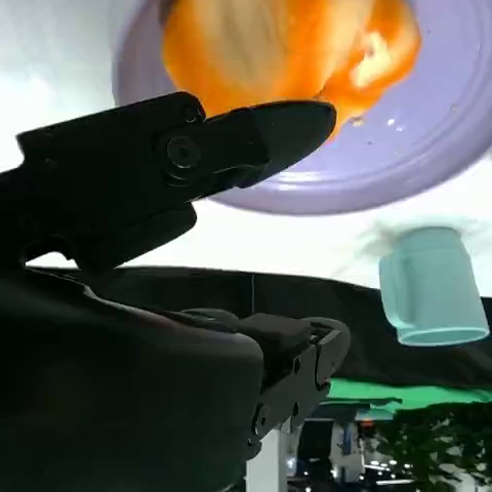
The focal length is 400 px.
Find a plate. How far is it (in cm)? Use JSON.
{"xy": [468, 91], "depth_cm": 20.6}
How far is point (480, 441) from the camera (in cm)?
393.2
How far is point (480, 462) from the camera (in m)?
3.936
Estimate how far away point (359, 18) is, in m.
0.141
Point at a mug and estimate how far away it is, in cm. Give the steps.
Location: (429, 292)
Edges: (382, 303), (474, 277)
Apparent span = sqrt((474 - 382)^2 + (303 - 277)^2) = 96 px
Physical span: about 8.6 cm
Distance = focal length * physical span / apparent span = 400 * 8.6 / 96 = 35.8 cm
